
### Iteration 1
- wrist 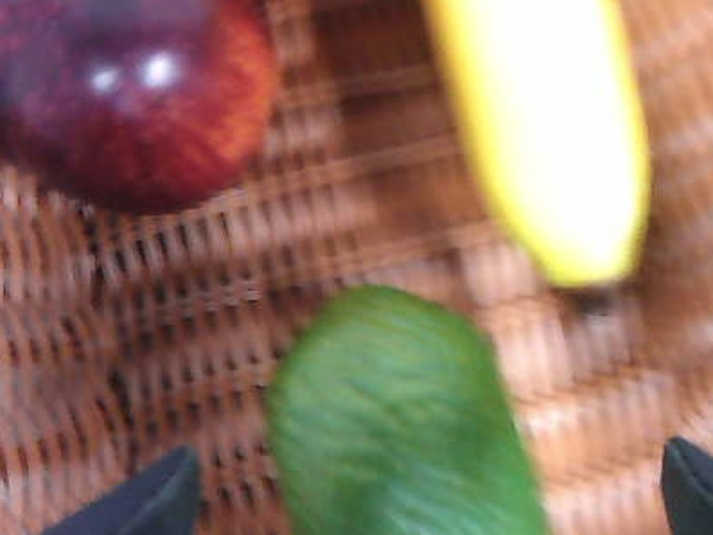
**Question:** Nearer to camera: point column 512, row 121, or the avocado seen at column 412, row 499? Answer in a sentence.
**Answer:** The avocado seen at column 412, row 499 is in front.

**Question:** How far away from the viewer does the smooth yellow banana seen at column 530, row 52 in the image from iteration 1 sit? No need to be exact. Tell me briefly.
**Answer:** Around 172 millimeters.


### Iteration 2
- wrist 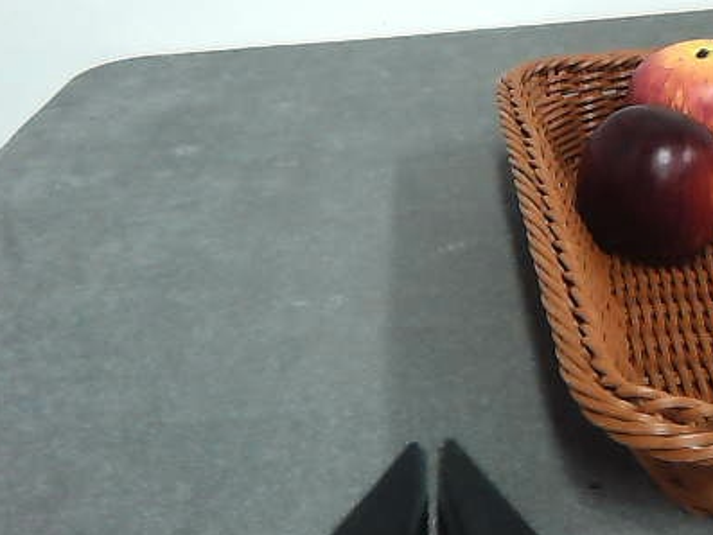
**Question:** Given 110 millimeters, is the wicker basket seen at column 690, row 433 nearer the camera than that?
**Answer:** Nope

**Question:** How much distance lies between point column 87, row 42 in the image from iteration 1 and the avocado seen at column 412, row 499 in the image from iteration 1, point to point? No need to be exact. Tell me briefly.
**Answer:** 103 millimeters or so.

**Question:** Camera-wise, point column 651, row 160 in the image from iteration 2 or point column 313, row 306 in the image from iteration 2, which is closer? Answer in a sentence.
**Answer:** That would be point column 651, row 160 in the image from iteration 2.

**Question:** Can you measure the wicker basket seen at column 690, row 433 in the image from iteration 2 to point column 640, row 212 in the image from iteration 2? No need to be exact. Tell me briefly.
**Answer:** Best guess: 146 millimeters.

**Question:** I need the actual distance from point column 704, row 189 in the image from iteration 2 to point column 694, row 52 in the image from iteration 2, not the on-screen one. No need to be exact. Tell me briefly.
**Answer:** Looks like 85 millimeters.

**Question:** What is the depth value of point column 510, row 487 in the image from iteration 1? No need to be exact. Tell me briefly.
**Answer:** 150 millimeters.

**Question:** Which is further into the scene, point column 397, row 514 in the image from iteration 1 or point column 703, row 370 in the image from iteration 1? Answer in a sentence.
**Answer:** Point column 703, row 370 in the image from iteration 1 sits farther back.

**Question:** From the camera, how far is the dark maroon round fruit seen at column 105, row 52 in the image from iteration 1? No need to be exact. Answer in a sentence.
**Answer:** The dark maroon round fruit seen at column 105, row 52 in the image from iteration 1 sits about 157 millimeters away.

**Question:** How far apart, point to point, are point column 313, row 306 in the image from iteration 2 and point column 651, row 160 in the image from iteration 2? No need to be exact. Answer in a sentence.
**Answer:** It comes to 158 millimeters.

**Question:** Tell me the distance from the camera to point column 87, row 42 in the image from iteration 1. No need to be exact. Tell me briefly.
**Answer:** Somewhere near 156 millimeters.

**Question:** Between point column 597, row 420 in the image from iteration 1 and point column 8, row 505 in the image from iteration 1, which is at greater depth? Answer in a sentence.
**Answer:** I think point column 597, row 420 in the image from iteration 1.

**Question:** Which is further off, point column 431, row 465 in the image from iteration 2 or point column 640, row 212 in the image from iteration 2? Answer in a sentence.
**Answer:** I'd go with point column 640, row 212 in the image from iteration 2.

